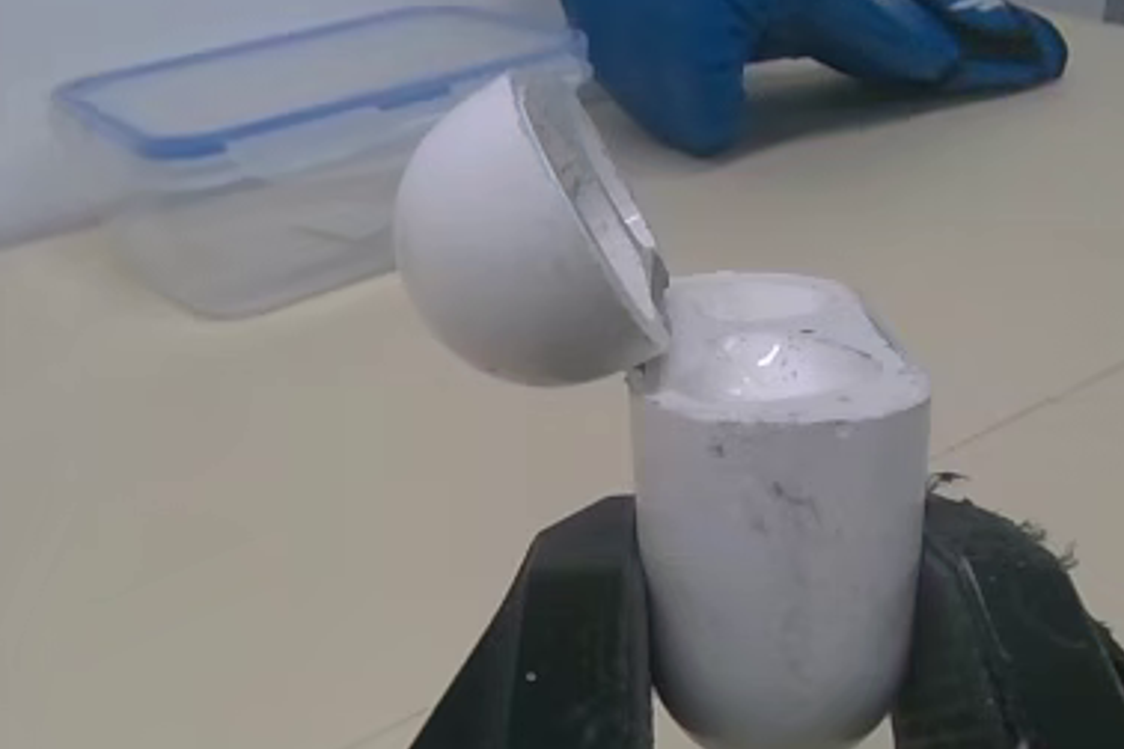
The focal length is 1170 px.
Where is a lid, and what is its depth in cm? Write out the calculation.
Location: (506, 236)
Endpoints: (451, 111), (588, 378)
Apparent size = √((588 − 451)² + (378 − 111)²) = 300 px
Physical size ≈ 2.0 cm
Distance from the camera = focal length × physical size ÷ apparent size = 1170 × 2.0 ÷ 300 = 7.8 cm
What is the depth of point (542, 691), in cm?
6.8
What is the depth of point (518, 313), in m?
0.07
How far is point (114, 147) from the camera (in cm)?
45.9
